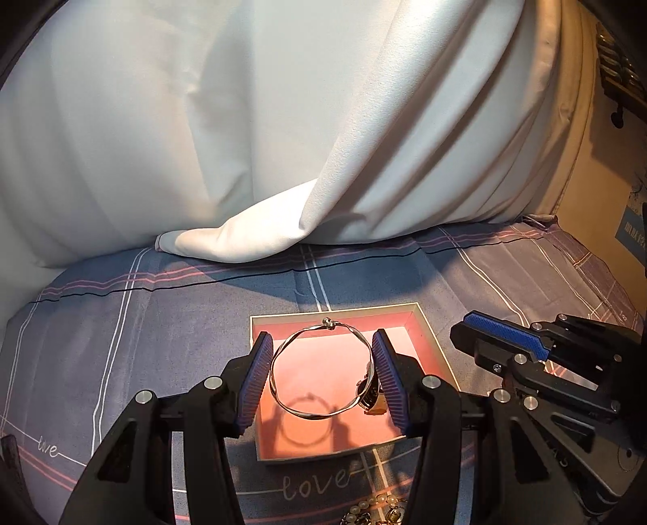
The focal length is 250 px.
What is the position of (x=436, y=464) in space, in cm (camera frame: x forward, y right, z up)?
(4.3, 2.8, -4.7)

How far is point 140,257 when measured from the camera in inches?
14.21

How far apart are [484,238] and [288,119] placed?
1.606ft

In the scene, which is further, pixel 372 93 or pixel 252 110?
pixel 252 110

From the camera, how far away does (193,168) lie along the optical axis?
0.295m

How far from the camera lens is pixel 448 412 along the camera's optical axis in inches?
2.36

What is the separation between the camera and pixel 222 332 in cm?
28.3

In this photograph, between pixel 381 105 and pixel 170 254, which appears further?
pixel 170 254

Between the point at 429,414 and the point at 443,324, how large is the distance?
11.31 inches

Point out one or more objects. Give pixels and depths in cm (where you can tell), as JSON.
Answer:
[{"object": "white curtain", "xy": [283, 121], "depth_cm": 23.3}, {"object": "blue plaid sheet", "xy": [162, 323], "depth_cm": 28.2}, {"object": "silver twisted bangle", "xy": [322, 370]}, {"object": "shallow pink-lined box", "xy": [421, 323], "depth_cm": 27.9}, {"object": "gold watch", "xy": [370, 394]}]

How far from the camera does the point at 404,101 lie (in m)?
0.148

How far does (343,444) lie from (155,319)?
28.8cm

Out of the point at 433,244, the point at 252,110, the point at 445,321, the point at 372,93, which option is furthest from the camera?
the point at 433,244

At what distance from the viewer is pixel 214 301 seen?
31.8 cm

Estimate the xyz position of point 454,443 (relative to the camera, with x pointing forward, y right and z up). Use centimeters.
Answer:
(4.8, 3.5, -4.6)

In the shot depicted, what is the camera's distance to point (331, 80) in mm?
192

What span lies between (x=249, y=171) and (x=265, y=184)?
0.056m

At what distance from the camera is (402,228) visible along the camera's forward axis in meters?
0.342
